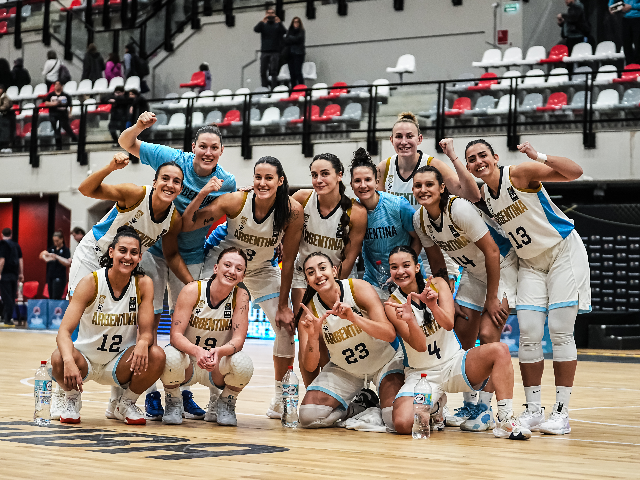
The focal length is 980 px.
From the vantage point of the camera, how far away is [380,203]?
258 inches

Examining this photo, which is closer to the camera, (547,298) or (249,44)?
(547,298)

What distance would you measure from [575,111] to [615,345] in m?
3.67

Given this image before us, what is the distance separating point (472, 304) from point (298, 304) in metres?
1.20

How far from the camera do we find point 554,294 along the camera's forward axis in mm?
6253

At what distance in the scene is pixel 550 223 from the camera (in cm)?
627

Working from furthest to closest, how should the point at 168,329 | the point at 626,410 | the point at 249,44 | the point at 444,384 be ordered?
the point at 249,44 > the point at 168,329 > the point at 626,410 > the point at 444,384

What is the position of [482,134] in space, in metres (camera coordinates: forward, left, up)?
(15.69, -2.59, 1.68)

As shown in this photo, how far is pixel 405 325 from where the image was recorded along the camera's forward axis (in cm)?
614

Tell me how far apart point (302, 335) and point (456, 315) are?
3.64 feet

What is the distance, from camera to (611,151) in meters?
14.9

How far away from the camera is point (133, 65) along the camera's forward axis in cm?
2147

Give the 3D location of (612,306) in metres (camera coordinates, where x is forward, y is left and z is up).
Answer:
(15.81, -4.71, -1.07)

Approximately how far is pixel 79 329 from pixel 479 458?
280 centimetres

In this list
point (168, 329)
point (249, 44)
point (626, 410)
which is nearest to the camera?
point (626, 410)

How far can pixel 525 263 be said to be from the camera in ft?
21.1

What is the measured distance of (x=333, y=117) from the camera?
16.8 metres

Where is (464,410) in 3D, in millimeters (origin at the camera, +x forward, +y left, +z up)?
(6690, -983, -1161)

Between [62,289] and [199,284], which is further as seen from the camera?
[62,289]

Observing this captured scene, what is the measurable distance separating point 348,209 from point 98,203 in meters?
14.4

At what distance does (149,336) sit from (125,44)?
17.8 metres

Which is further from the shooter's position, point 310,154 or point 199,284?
point 310,154

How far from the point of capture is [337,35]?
20.9 metres
